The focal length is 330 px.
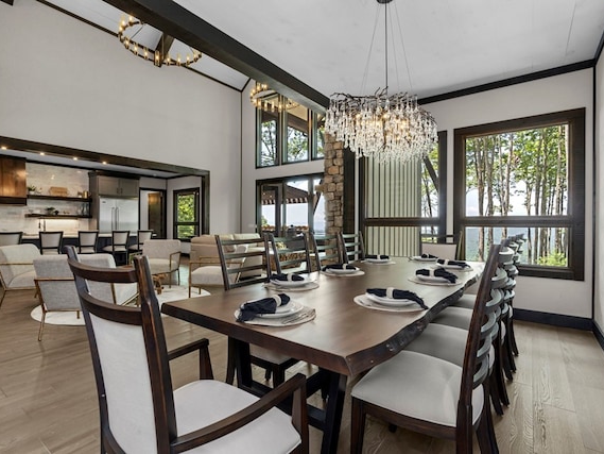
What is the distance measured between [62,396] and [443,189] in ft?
14.7

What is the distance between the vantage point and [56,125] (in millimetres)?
5663

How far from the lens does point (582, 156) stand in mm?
3625

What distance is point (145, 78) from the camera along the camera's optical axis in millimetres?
6922

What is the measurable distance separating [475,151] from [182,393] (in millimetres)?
4506

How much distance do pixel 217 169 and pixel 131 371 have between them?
26.7ft

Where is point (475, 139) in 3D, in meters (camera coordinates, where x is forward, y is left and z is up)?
(4.41, -2.28, 1.15)

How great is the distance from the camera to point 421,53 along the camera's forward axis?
3.54 metres

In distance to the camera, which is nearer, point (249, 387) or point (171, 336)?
point (249, 387)

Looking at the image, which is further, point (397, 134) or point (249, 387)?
point (397, 134)

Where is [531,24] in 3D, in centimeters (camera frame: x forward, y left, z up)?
(303, -206, 182)

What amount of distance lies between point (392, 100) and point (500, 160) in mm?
2133

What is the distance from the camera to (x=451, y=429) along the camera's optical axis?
3.81 ft

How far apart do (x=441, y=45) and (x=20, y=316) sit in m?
5.47

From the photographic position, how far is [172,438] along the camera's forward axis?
2.53 feet

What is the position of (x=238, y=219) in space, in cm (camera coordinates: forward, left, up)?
(917, 178, 21)

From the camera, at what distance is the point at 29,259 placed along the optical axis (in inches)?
171

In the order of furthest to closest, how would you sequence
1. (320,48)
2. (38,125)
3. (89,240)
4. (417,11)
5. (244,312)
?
(89,240)
(38,125)
(320,48)
(417,11)
(244,312)

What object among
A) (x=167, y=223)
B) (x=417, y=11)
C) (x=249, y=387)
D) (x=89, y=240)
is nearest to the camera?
(x=249, y=387)

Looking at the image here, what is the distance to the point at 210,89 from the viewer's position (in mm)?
8303

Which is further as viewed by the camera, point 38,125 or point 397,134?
point 38,125

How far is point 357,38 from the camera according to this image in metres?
3.26

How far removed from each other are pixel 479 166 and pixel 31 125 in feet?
22.8
